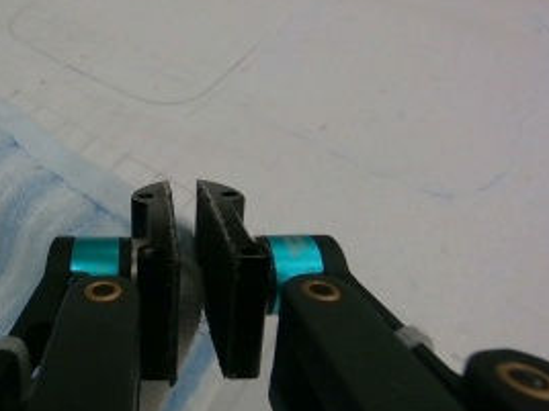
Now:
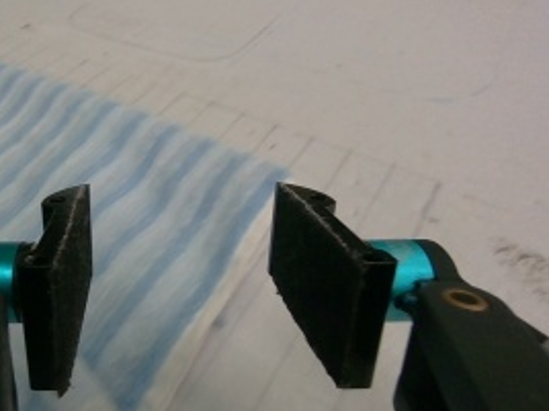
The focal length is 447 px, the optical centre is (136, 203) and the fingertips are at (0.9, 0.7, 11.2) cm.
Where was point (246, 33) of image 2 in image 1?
[218, 66]
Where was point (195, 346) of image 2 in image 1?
out of view
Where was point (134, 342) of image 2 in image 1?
out of view
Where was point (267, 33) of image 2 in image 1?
[243, 68]
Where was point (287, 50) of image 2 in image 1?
[264, 96]
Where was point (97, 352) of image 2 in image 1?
out of view
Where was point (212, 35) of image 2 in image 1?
[176, 65]
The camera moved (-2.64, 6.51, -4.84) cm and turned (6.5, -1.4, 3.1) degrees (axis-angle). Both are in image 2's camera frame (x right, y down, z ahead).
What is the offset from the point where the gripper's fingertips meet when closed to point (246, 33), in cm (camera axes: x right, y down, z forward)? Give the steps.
Same point in image 1: (218, 66)
Lens distortion: small
Corrected for the turn = (218, 66) rotated by (-6.5, 1.4, -3.1) degrees = (221, 115)
Disparity in y = 115 - 33 = 82 px
Pixels from centre = 115 - 203 = -88 px
Depth = (focal length * move down - pixels from centre * move ahead) / disparity = (447 * 6.51 - (-88) * (-4.84)) / 82 = (2909.97 - 425.92) / 82 = 2484.05 / 82 = 30.3 cm
Right of the camera = (x - centre x) * depth / focal length = (246 - 136) * 30.3 / 447 = 7.5 cm
Down from the camera = (y - centre y) * depth / focal length = (33 - 203) * 30.3 / 447 = -11.5 cm
Offset = (right, down, depth) - fingertips = (7.5, -11.5, 30.3) - (0.9, 0.7, 11.2) = (6.6, -12.2, 19.1) cm
Is that point where the fingertips would close? no
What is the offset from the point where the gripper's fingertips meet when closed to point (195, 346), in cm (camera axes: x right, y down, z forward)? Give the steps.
Same point in image 1: out of view, so can't triangulate
Estimated depth: about 15.5 cm
Right of the camera = (x - centre x) * depth / focal length = (195 - 136) * 15.5 / 447 = 2.0 cm
Down from the camera = (y - centre y) * depth / focal length = (346 - 203) * 15.5 / 447 = 5.0 cm
Offset = (right, down, depth) - fingertips = (2.0, 5.0, 15.5) - (0.9, 0.7, 11.2) = (1.1, 4.3, 4.3) cm
Is that point where the fingertips would close? no
